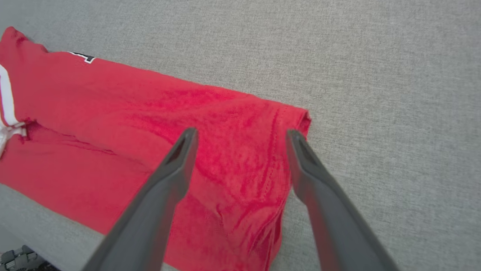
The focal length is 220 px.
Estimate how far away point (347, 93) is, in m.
0.168
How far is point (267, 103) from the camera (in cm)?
15.9
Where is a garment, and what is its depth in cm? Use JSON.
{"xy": [104, 113], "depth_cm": 20.8}
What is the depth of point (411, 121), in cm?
15.1
